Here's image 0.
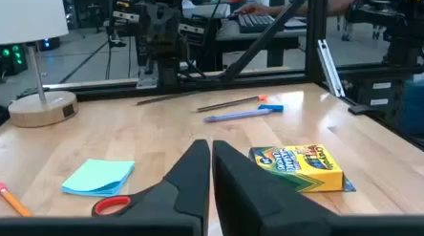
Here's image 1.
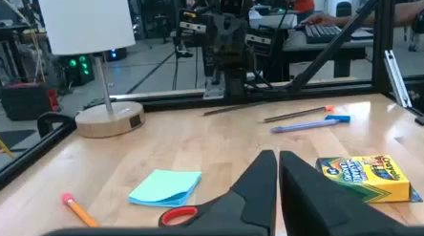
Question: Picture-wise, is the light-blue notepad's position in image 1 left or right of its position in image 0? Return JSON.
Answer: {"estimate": "right"}

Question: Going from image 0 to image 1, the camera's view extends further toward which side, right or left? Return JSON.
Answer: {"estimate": "left"}

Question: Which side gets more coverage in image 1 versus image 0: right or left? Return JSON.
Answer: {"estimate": "left"}

